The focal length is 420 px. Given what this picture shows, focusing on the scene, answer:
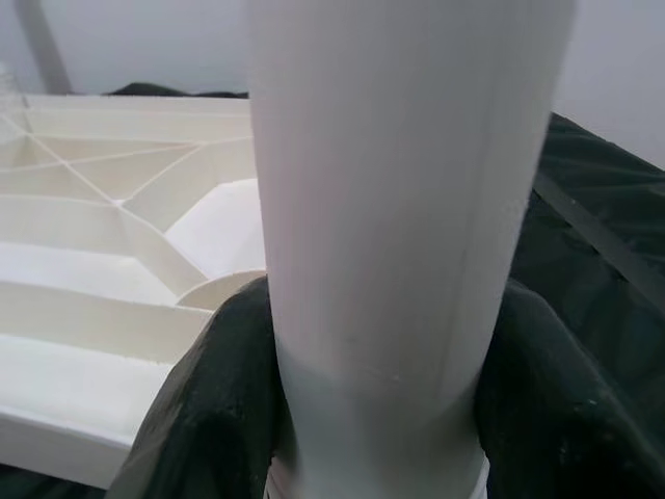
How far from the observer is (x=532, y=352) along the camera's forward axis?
60 mm

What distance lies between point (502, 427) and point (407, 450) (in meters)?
0.015

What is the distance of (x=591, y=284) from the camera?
0.223 meters

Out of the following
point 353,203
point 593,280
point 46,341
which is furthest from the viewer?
point 593,280

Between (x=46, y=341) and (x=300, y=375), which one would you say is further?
(x=46, y=341)

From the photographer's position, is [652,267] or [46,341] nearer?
[46,341]

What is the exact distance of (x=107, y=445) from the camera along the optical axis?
111mm

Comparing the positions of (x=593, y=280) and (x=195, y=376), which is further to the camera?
(x=593, y=280)

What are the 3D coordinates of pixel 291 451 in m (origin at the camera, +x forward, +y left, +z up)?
(0.071, 0.007, -0.035)

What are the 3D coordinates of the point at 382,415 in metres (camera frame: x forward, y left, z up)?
(0.061, -0.008, -0.025)

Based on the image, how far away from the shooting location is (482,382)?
6.7cm

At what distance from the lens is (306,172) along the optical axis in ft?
0.169

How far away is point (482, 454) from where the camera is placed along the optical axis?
74mm

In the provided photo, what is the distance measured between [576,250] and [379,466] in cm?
23.6

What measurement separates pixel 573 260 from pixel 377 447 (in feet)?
0.739

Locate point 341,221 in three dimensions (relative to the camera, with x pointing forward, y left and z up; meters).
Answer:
(0.051, -0.001, 0.003)

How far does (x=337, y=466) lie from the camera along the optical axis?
6.8 centimetres

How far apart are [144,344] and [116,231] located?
0.104 meters

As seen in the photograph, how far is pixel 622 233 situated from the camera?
27.0cm

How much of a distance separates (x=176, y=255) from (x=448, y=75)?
0.198m

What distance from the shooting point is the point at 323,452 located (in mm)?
68

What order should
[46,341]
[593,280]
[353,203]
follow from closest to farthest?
1. [353,203]
2. [46,341]
3. [593,280]
